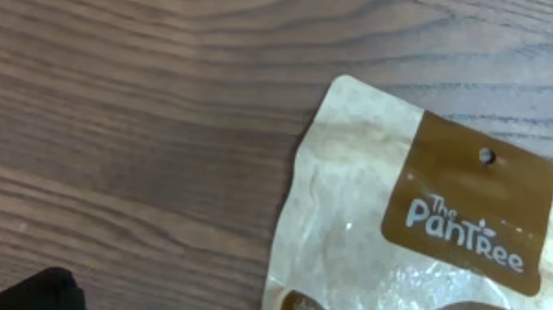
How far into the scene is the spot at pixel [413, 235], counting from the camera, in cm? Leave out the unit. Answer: 24.2
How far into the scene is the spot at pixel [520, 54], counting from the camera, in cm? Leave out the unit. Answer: 26.3
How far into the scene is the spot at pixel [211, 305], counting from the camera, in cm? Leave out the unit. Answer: 29.0
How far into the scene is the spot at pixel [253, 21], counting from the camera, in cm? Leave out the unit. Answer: 28.3
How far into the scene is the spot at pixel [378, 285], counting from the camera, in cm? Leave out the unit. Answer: 24.9
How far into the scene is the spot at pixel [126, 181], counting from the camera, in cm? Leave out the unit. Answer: 29.5
